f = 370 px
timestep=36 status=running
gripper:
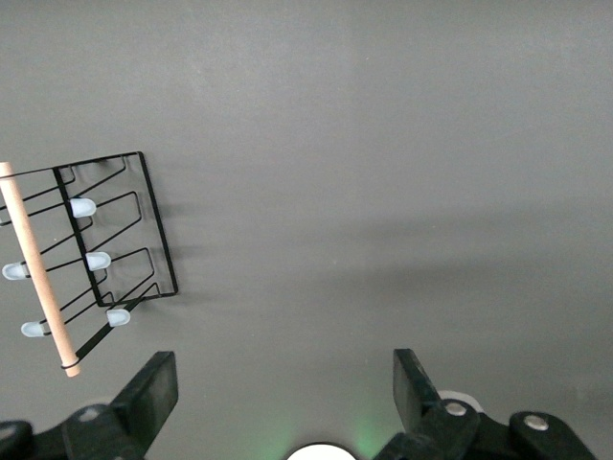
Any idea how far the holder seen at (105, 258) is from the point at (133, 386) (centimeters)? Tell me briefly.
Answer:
approx 43.3 centimetres
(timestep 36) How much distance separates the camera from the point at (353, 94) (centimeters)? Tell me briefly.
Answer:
Approximately 51.1 centimetres.
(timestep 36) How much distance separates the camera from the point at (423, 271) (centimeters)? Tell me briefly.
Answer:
57.6 centimetres, roughly.
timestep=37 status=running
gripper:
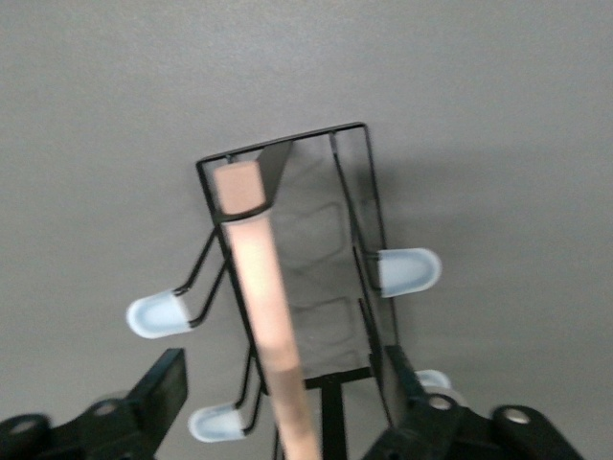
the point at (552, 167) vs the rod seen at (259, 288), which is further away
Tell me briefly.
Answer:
Farther: the point at (552, 167)
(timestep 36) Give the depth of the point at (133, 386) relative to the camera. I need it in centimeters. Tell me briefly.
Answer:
Maybe 12.1 centimetres.
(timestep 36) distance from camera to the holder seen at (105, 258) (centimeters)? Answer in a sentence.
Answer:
It's about 49.6 centimetres away.
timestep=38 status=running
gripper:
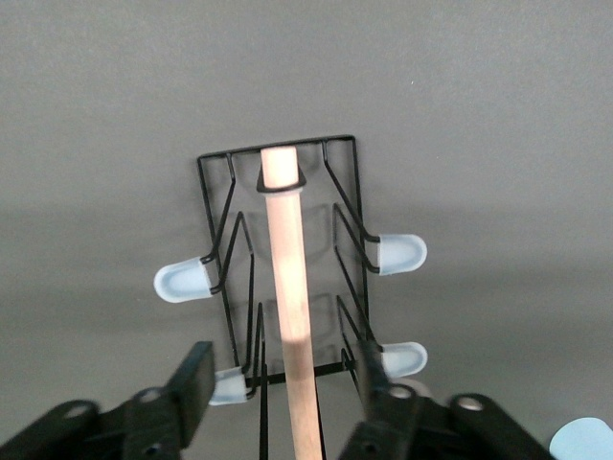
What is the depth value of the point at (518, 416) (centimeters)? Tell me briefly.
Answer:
Depth: 41.8 centimetres.
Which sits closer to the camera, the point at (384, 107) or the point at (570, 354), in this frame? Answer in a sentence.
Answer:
The point at (384, 107) is closer.
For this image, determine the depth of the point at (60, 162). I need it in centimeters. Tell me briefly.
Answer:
Estimated at 30.0 centimetres.
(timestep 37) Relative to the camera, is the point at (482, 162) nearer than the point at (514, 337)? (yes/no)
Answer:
Yes.
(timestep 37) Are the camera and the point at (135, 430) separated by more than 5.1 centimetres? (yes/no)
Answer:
Yes.
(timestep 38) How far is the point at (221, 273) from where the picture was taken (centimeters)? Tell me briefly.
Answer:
About 27.5 centimetres.
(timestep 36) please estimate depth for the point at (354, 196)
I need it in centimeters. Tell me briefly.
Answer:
Close to 54.8 centimetres.
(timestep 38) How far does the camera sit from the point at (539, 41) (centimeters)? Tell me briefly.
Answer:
Looks like 30.7 centimetres.
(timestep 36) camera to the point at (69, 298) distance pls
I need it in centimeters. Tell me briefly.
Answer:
Looks like 59.8 centimetres.
